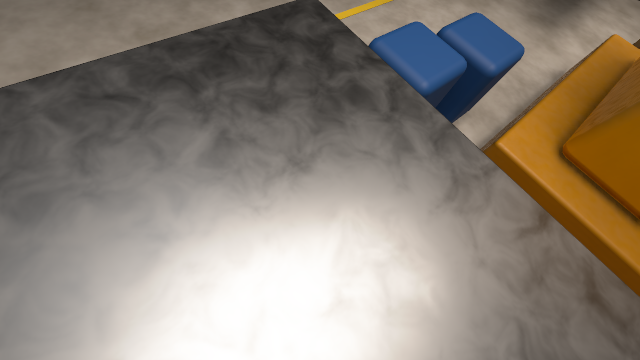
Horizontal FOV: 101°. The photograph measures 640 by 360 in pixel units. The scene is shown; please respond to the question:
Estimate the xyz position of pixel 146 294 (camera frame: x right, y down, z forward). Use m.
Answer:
(-0.175, 0.116, 0.270)

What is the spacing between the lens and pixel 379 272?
32.2 centimetres

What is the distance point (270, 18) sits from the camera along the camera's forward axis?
1.618 feet

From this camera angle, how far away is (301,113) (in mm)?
408

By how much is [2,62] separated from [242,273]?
1.919 metres

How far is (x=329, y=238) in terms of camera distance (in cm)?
32.9

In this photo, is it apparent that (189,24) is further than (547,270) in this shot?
Yes

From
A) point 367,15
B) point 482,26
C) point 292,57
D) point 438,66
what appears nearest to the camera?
point 292,57

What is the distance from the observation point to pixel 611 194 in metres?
1.136

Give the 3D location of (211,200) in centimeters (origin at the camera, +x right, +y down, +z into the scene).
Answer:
(-13.2, 2.5, 32.4)

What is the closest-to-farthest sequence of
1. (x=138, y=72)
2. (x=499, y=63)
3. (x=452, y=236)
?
(x=452, y=236)
(x=138, y=72)
(x=499, y=63)

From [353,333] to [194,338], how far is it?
0.529 feet

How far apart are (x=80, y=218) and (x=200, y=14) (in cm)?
187.2

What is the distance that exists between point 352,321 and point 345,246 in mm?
82

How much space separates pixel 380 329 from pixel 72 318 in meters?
0.304

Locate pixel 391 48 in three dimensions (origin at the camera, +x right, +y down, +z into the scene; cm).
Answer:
(30.3, -55.8, 113.4)

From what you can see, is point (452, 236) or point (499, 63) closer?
point (452, 236)

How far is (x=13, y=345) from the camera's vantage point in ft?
0.774

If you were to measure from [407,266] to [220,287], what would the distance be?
0.720 feet

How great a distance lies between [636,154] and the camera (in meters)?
1.004

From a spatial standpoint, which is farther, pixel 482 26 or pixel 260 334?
pixel 482 26

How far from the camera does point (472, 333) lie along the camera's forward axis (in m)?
0.310

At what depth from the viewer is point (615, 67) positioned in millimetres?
1654
